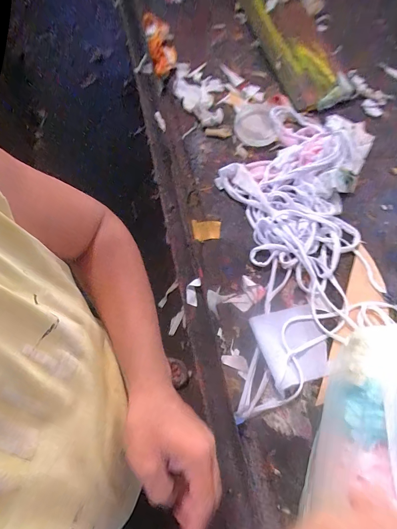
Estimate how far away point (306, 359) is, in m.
0.458
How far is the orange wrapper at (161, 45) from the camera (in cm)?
69.6
